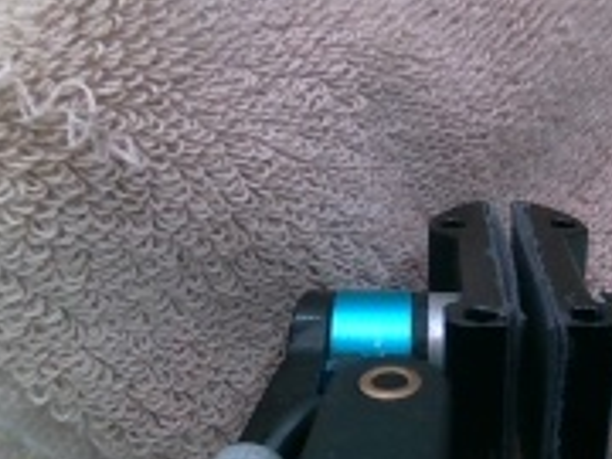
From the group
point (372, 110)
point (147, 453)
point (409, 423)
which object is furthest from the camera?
point (372, 110)

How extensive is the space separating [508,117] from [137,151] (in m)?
0.06

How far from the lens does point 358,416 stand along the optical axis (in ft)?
0.22

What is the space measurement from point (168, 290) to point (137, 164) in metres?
0.02

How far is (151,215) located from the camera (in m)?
0.11

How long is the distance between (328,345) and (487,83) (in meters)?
0.06

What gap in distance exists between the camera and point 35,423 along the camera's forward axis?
0.330 feet

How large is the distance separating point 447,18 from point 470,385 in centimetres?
7.5

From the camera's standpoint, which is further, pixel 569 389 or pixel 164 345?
pixel 164 345

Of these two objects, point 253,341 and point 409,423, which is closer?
point 409,423

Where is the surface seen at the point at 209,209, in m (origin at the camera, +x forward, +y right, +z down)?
(0.109, -0.013, -0.003)

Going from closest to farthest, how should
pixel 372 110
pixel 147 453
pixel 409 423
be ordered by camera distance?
pixel 409 423 → pixel 147 453 → pixel 372 110

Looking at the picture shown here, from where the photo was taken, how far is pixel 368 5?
13.1cm

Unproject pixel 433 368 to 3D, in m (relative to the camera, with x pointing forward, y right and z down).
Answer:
(0.073, 0.013, 0.014)

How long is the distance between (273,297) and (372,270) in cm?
1.5

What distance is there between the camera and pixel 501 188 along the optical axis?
0.12 metres

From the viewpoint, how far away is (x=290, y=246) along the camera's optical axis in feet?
0.36

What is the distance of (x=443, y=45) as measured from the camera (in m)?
0.13

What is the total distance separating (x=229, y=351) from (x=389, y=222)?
0.099ft

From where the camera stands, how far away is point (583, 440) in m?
0.08

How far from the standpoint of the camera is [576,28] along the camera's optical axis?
12.7 centimetres

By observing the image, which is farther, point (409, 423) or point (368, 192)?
point (368, 192)

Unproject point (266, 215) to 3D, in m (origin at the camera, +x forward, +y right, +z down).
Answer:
(0.109, -0.005, -0.002)
